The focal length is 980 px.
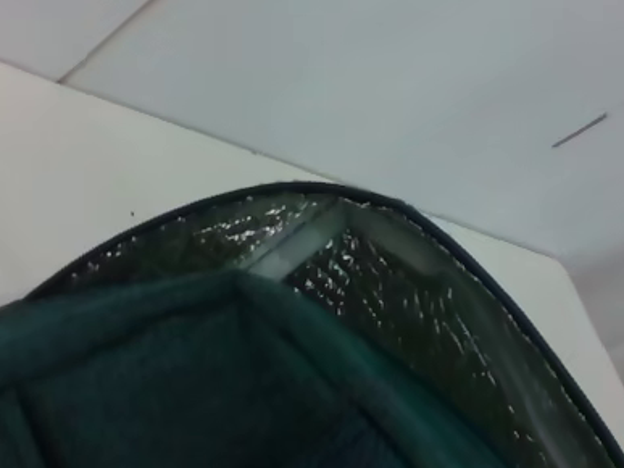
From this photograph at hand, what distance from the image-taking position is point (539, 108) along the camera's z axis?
63.9 cm

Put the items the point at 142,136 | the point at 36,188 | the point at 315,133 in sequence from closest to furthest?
the point at 36,188 < the point at 142,136 < the point at 315,133

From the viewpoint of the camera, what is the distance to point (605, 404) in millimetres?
861

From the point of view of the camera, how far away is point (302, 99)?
546mm

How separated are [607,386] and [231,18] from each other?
57.7 centimetres

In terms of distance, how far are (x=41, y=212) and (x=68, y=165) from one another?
3.8 centimetres

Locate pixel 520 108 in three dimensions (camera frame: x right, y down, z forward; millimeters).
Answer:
(132, -79, 631)

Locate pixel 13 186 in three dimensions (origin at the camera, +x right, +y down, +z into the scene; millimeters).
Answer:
(-121, -19, 398)

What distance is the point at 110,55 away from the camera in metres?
0.460

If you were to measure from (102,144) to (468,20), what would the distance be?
0.666 feet

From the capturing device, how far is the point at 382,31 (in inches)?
19.99

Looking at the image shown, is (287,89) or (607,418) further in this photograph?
(607,418)

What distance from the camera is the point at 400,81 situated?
1.831 ft

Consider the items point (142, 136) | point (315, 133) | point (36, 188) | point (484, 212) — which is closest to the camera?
point (36, 188)

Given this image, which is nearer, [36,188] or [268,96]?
[36,188]

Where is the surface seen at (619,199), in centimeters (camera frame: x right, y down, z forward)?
(25.9, -2.9, 84.0)

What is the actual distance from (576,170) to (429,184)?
0.128 meters

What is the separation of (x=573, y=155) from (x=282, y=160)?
0.790ft

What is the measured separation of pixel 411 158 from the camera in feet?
2.146

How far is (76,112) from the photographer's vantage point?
46.1 cm

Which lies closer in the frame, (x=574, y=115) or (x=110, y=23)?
(x=110, y=23)

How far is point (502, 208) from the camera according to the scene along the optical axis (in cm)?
78.5

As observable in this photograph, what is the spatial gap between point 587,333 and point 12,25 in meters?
0.658
